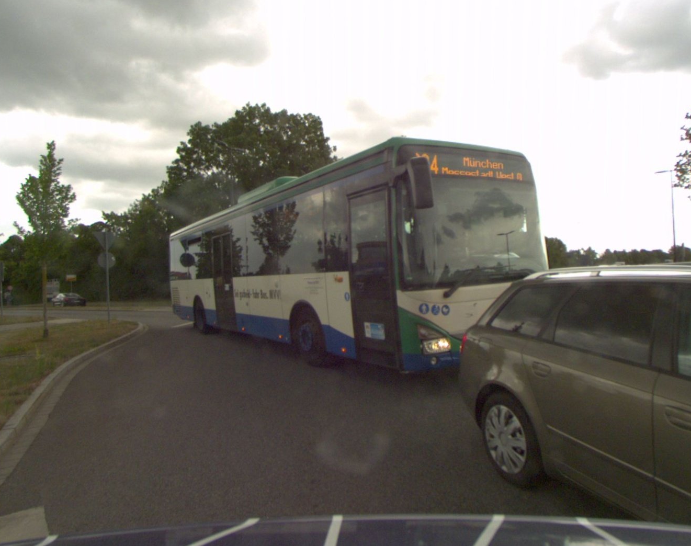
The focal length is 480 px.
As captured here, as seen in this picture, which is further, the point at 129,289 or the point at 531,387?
the point at 129,289

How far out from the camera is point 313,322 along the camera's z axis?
7.12m

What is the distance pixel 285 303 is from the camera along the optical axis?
25.5ft

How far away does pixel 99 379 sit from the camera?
26.2 feet

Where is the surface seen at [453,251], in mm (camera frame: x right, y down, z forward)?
(1583, -314, 7107)

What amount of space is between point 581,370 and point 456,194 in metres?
3.34

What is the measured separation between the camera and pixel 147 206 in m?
53.5

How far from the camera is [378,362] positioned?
565 centimetres

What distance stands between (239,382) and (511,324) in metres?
4.97

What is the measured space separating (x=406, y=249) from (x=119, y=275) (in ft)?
162

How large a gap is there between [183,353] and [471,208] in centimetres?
705

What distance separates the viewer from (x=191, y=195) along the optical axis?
3608cm

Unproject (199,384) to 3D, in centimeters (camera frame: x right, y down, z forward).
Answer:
(-227, 171, 727)

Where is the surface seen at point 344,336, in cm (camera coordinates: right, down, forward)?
(-4, 85, 632)

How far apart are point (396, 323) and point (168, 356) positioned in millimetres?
6515

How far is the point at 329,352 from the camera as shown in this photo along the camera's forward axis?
21.8ft

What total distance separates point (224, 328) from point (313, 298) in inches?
184

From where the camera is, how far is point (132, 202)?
55443 millimetres

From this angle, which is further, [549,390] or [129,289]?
[129,289]

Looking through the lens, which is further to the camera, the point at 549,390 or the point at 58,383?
the point at 58,383

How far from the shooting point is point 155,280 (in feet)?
151

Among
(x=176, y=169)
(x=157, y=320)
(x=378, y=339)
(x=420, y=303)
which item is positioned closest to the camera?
(x=420, y=303)

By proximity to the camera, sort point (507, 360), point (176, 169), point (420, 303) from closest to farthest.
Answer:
point (507, 360)
point (420, 303)
point (176, 169)
